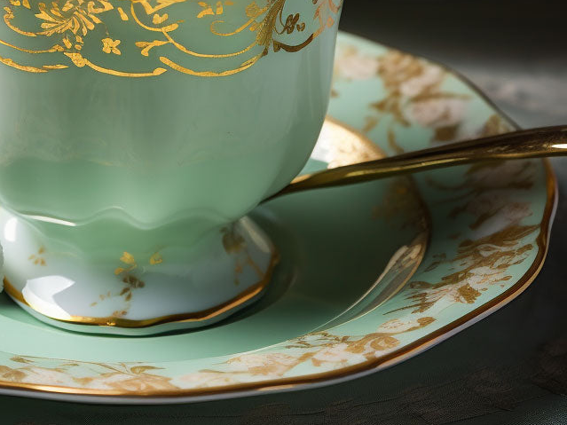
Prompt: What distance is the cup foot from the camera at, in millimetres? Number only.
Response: 341

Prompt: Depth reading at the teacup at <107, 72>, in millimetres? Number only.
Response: 315

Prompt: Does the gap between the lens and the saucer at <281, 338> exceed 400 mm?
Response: Nope

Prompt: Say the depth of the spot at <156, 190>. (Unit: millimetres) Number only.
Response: 326

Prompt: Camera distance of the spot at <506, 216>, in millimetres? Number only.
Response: 348

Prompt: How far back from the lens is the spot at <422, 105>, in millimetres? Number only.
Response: 389

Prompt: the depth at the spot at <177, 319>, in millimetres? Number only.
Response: 337

